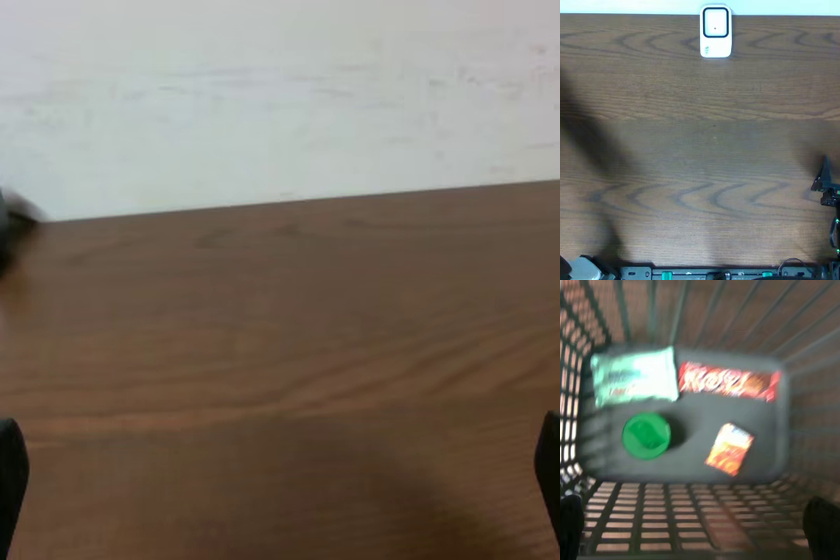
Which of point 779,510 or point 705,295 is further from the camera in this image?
point 779,510

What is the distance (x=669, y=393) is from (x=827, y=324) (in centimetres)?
24.1

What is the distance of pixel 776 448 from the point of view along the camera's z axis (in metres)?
0.457

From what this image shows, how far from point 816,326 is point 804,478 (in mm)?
225

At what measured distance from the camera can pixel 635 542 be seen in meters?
0.224

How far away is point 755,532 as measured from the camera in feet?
0.865

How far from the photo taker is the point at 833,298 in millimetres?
283

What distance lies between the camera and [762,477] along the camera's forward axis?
44.7 cm

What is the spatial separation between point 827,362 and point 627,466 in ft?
1.132

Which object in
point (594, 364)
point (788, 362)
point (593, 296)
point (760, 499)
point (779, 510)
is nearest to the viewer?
point (593, 296)

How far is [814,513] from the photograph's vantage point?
0.088 m

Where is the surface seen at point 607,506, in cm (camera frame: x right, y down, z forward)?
(-11.0, 10.4, 29.7)

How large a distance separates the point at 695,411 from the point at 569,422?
0.647 ft

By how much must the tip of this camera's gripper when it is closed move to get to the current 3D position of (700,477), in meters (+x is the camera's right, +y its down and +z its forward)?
(0.004, 0.064, 0.331)

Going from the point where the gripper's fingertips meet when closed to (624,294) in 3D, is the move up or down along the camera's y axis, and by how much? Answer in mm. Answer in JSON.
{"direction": "up", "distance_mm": 176}

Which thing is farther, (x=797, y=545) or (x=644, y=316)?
(x=644, y=316)

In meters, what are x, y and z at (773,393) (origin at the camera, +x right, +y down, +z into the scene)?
(0.131, -0.047, 0.457)

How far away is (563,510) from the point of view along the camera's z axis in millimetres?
81

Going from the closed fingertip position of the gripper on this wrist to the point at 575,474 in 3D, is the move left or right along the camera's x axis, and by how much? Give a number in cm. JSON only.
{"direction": "left", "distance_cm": 17.7}

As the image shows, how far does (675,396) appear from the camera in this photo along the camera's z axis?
1.333 ft

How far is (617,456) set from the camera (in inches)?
16.07

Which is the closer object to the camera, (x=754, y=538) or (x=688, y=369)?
(x=754, y=538)

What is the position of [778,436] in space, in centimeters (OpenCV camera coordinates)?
(14.1, 3.0, 45.9)

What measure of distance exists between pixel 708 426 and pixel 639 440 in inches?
5.54

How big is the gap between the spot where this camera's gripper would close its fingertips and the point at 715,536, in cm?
17.3

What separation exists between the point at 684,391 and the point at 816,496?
0.846ft

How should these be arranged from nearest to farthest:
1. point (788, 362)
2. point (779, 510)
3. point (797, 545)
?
point (797, 545), point (779, 510), point (788, 362)
